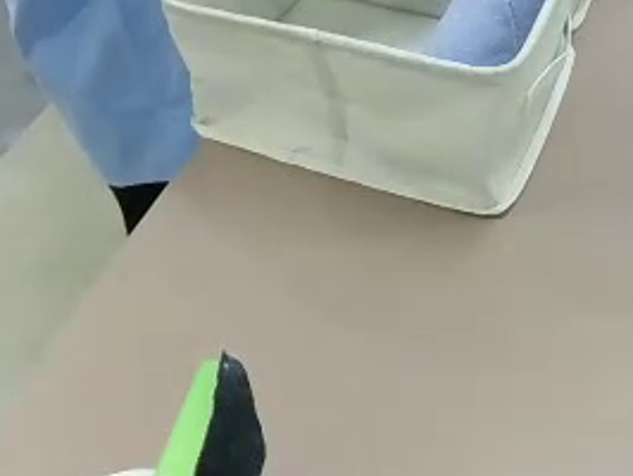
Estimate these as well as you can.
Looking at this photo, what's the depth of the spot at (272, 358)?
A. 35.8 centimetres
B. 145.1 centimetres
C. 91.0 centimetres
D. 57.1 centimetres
D.
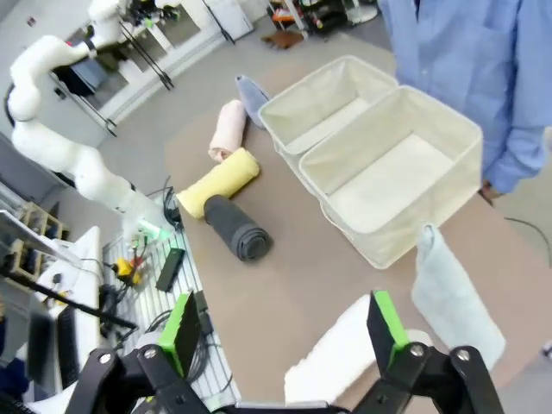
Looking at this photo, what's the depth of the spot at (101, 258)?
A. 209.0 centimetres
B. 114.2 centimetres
B.
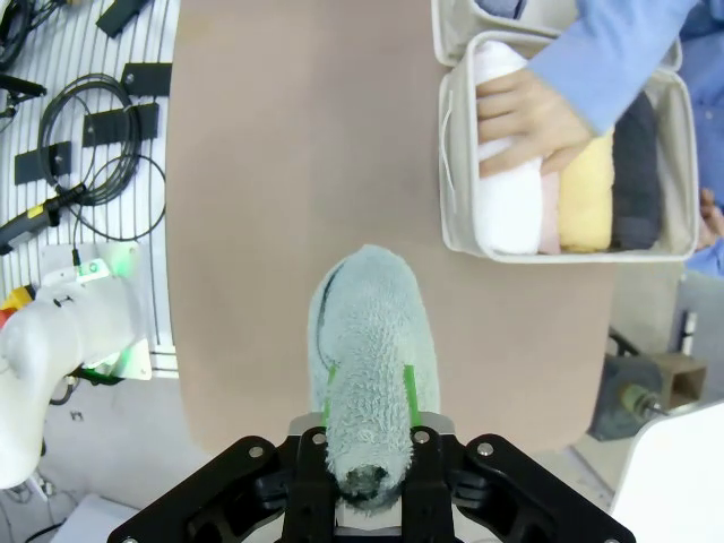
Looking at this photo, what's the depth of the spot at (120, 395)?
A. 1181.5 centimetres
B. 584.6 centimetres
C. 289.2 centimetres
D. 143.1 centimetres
D.
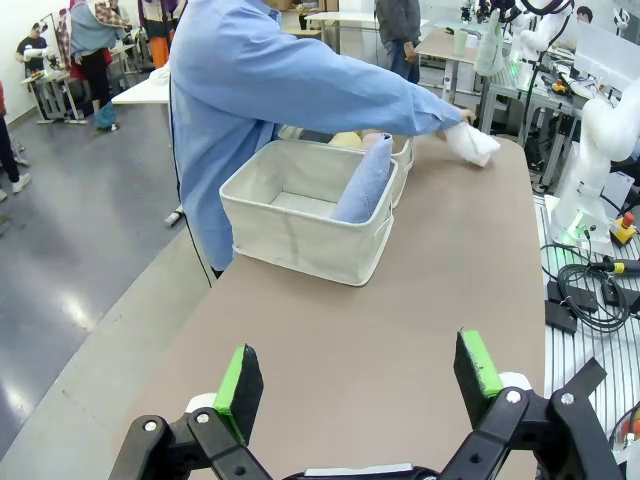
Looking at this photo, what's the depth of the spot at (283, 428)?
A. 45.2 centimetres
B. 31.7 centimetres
A.
